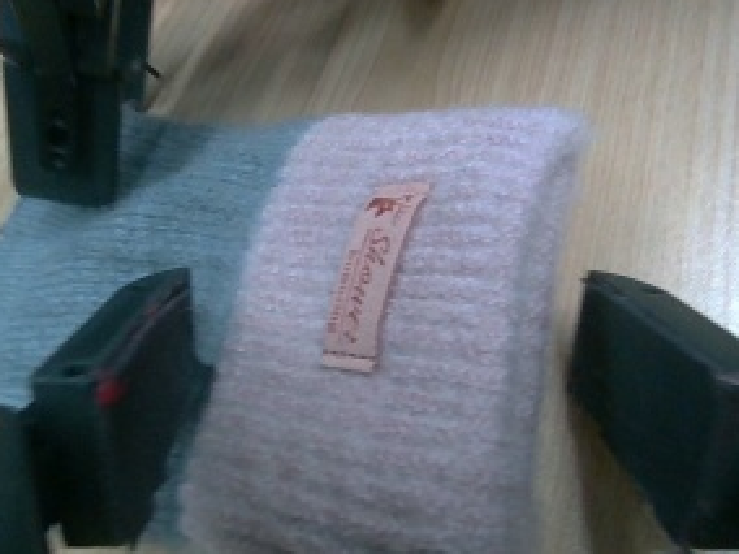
1. Find the distance between the grey-and-pink knit glove near (381, 355) and the camera. Measure in mm.
88 mm from the camera.
2. Find the distance between the spot at (347, 373) and the camera. Measure in mm.
89 mm from the camera.
3. Find the distance between the spot at (105, 115) and the camera. Measure in mm.
123 mm from the camera.
4. Find the distance between the spot at (269, 342) and the camera. Measure in mm.
96 mm from the camera.
